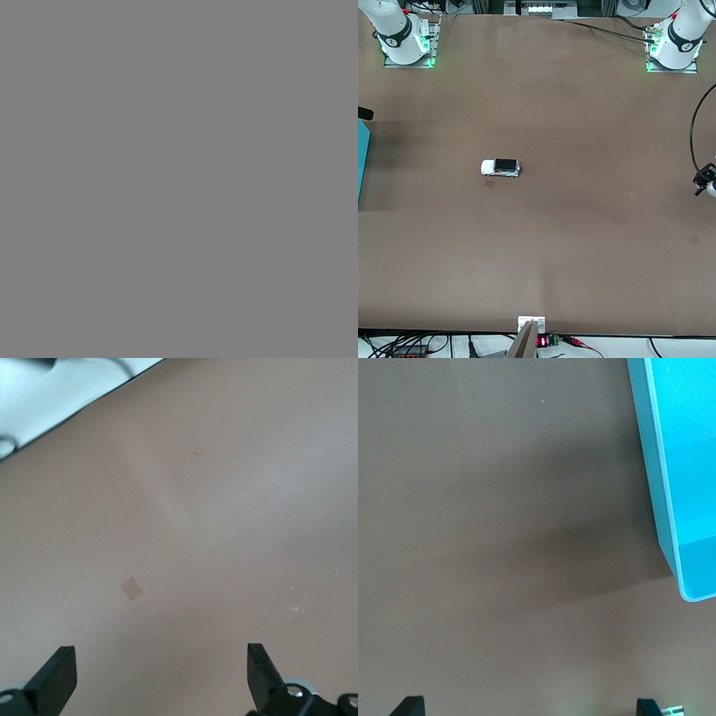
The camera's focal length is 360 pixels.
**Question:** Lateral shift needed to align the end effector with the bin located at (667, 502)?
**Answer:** To be in line with the bin located at (667, 502), the fingertips should slide 103 mm right.

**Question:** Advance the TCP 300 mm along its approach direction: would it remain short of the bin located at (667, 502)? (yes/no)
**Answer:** No

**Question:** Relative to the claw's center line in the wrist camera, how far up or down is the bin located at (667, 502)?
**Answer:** In the tool frame, the up-or-down offset from the tool line to the bin located at (667, 502) is 106 mm up.

